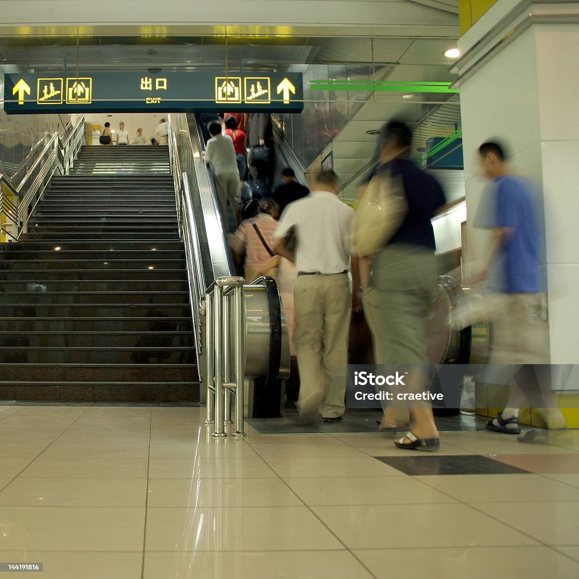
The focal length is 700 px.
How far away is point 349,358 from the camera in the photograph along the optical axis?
19.5ft

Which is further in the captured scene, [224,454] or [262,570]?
[224,454]

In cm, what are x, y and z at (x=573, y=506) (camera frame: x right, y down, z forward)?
(92, 71, 227)

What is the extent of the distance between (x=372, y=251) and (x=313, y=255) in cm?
81

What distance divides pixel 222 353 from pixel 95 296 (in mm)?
4215

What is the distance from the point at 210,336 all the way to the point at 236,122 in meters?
9.04

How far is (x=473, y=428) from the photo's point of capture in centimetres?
439

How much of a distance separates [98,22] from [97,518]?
6481 millimetres

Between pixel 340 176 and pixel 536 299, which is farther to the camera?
pixel 340 176

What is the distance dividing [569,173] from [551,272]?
0.63 m

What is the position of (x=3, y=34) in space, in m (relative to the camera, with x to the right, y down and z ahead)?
(-3.11, -2.77, 7.55)

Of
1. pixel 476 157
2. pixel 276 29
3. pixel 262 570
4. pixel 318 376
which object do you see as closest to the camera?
pixel 262 570

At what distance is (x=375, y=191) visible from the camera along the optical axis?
380 cm

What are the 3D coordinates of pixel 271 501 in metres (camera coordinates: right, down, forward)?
(-0.06, 0.73, 2.39)

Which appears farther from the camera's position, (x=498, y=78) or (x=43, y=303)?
(x=43, y=303)

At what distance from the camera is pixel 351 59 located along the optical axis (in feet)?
27.4

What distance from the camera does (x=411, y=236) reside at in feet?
12.0

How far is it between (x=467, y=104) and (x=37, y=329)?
501cm

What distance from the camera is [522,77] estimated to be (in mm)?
4633

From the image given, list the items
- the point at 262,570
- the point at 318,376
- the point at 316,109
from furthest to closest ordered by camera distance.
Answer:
the point at 316,109, the point at 318,376, the point at 262,570

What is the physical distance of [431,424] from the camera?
350 cm

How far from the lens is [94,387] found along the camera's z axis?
6.50m

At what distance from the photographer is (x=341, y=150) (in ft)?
41.2
